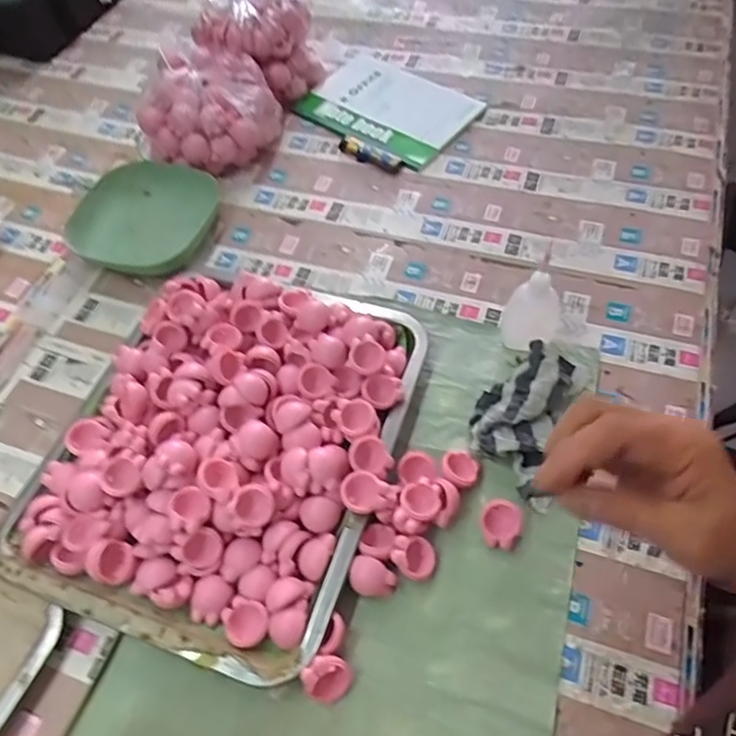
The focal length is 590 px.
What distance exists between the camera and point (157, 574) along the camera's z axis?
16.29 inches

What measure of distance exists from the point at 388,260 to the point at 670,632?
15.15 inches

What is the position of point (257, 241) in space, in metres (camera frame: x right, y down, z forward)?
(-0.116, -0.133, 0.615)

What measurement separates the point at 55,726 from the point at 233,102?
58.0cm

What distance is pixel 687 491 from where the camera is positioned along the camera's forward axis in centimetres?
30.9

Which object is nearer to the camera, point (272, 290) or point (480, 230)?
point (272, 290)

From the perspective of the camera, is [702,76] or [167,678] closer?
[167,678]

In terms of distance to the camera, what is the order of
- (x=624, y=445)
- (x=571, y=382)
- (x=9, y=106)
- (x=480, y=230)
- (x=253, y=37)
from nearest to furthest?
(x=624, y=445) < (x=571, y=382) < (x=480, y=230) < (x=253, y=37) < (x=9, y=106)

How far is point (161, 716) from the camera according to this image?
1.260 ft

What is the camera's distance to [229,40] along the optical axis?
66.7 centimetres

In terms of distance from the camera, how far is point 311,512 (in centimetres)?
42.5

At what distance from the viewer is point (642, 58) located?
70.5 centimetres

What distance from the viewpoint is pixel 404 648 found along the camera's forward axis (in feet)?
1.311

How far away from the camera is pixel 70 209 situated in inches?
25.83

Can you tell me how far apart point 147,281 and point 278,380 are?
0.683 ft

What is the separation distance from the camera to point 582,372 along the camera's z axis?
1.630ft

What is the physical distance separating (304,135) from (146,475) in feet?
1.499

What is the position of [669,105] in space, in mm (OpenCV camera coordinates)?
(343, -299, 669)

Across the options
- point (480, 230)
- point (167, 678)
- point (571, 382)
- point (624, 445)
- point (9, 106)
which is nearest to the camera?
point (624, 445)

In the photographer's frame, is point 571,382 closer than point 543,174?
Yes

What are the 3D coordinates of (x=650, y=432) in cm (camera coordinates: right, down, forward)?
(14.7, 3.3, 30.6)

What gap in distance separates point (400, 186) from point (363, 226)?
2.69 inches

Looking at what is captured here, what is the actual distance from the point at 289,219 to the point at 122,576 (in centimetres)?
38.4
